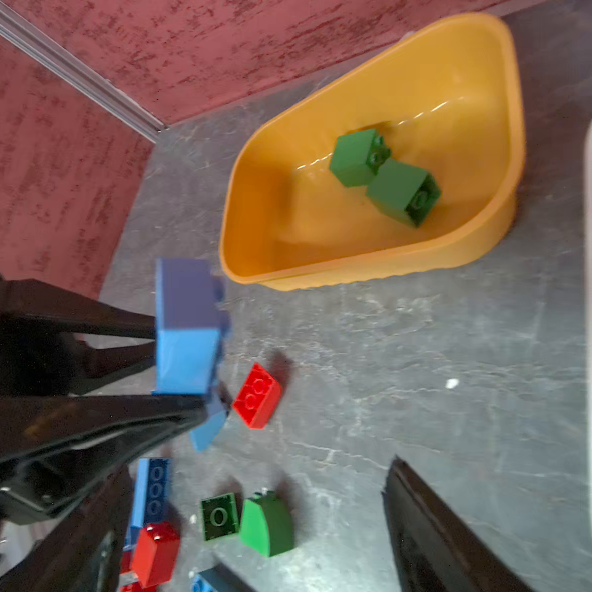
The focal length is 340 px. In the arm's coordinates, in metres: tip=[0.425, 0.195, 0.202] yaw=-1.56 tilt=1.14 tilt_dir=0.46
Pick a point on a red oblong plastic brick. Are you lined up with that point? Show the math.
Red oblong plastic brick: pixel (257, 399)
Where the gripper would land if it went straight down: (449, 482)
Gap right in the image ≈ -0.144 m
Gap up in the image ≈ 0.068 m
Image right, in the arm's axes = (cos(yaw), sin(yaw)) = (cos(-1.56), sin(-1.56)) = (0.011, -1.000)
Image up, in the arm's axes = (-sin(yaw), cos(yaw)) = (1.000, 0.011)
Move = gap right · image right + gap up · image up = -0.144 · (0.011, -1.000) + 0.068 · (1.000, 0.011) = (0.066, 0.145) m
New position = tip + move = (0.425, 0.195) + (0.066, 0.145) = (0.491, 0.340) m
Length of the move = √(0.066² + 0.145²) = 0.159 m
Lined up (within 0.02 m)? 0.159 ≥ 0.02, so no
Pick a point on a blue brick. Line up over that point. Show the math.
Blue brick: pixel (151, 491)
Where the gripper would land if it went straight down: (449, 482)
Gap right in the image ≈ -0.305 m
Gap up in the image ≈ -0.005 m
Image right, in the arm's axes = (cos(yaw), sin(yaw)) = (cos(-1.56), sin(-1.56)) = (0.011, -1.000)
Image up, in the arm's axes = (-sin(yaw), cos(yaw)) = (1.000, 0.011)
Move = gap right · image right + gap up · image up = -0.305 · (0.011, -1.000) + (-0.005) · (1.000, 0.011) = (-0.008, 0.305) m
New position = tip + move = (0.425, 0.195) + (-0.008, 0.305) = (0.417, 0.500) m
Length of the move = √((-0.008)² + 0.305²) = 0.305 m
Already lined up (within 0.02 m)? 0.305 ≥ 0.02, so no
